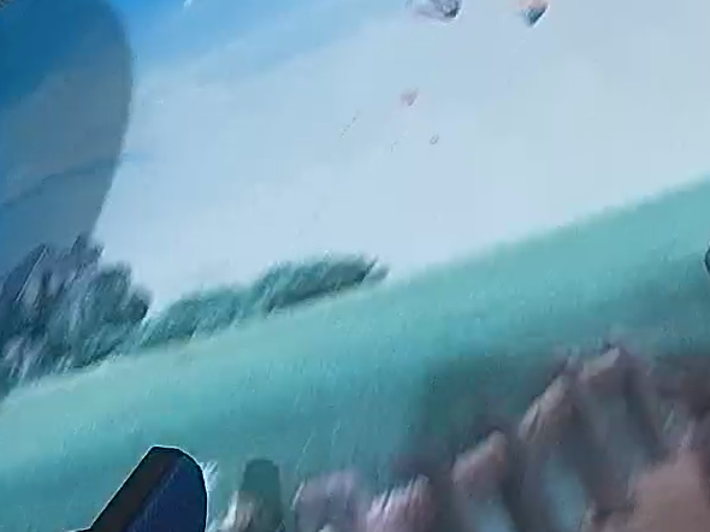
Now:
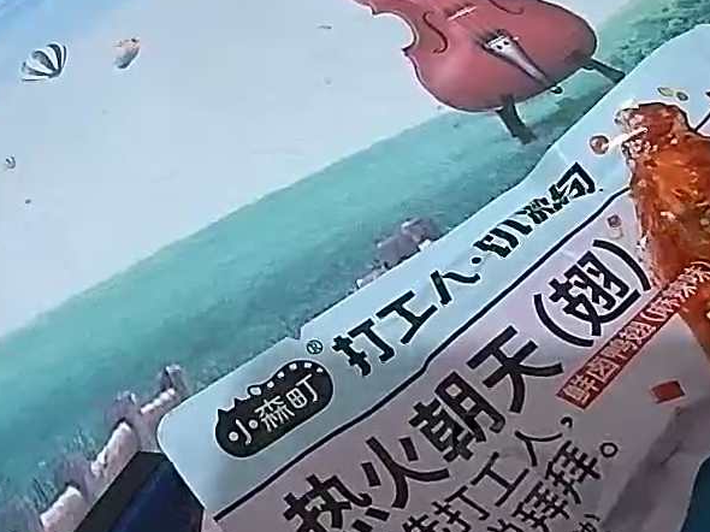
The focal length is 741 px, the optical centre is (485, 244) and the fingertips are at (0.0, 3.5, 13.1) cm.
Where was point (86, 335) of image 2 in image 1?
[514, 287]
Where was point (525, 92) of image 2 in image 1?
out of view
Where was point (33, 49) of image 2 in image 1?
out of view
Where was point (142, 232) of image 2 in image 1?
[569, 196]
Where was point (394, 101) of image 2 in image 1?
out of view
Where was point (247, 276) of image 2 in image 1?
[691, 255]
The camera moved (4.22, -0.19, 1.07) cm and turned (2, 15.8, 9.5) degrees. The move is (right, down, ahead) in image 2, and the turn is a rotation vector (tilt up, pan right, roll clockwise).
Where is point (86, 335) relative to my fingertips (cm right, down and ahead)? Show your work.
Match in image 1: (514, 287)
Lens distortion: too large to triangulate
Depth ≈ 11.9 cm
Right of the camera ≈ -7.2 cm
Down from the camera ≈ 1.6 cm
Offset = (right, down, depth) - fingertips = (-7.2, 1.6, 11.9) - (0.0, 3.5, 13.1) = (-7.2, -1.9, -1.2) cm
Would closing now pinch that exact spot? no
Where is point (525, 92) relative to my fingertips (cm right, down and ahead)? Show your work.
Match in image 1: out of view, so can't triangulate
Depth ≈ 15.1 cm
Right of the camera = (x - centre x) × depth / focal length = (525 - 485) × 15.1 / 741 = 0.8 cm
Down from the camera = (y - centre y) × depth / focal length = (92 - 244) × 15.1 / 741 = -3.1 cm
Offset = (right, down, depth) - fingertips = (0.8, -3.1, 15.1) - (0.0, 3.5, 13.1) = (0.8, -6.6, 2.0) cm
Would closing now pinch that exact spot? no
